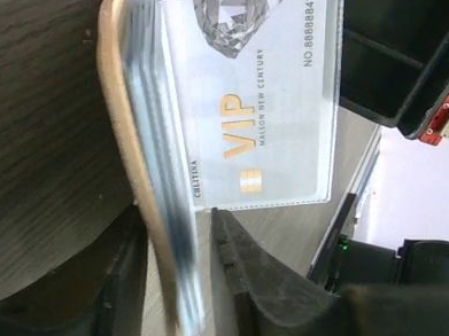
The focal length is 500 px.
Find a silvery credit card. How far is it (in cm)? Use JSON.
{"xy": [250, 25], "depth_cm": 13.5}
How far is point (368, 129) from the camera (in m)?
0.650
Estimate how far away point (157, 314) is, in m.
0.214
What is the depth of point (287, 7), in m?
0.132
